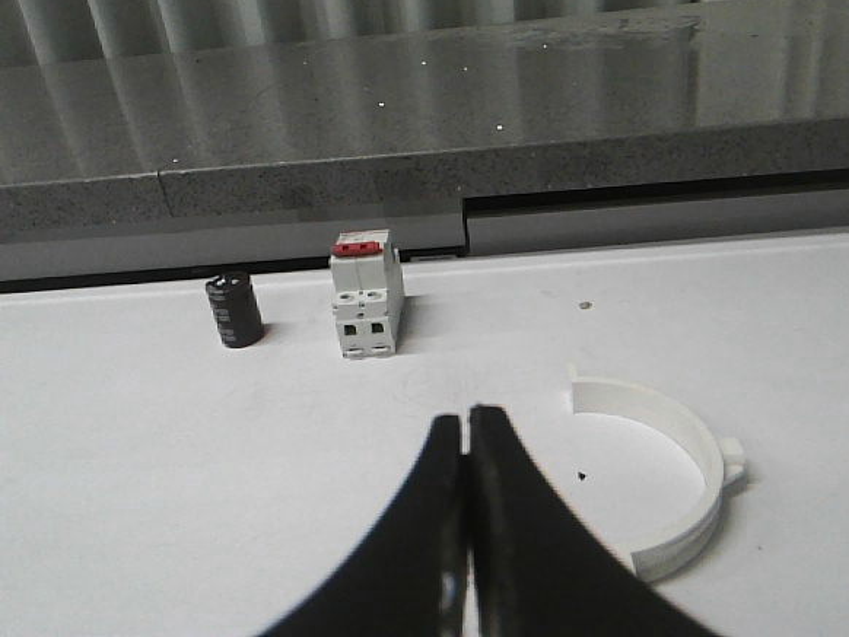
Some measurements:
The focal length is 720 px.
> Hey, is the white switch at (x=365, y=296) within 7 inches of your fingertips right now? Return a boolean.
false
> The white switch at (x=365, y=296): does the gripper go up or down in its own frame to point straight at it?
down
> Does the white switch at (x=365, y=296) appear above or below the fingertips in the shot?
above
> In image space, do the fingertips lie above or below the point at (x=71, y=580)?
above
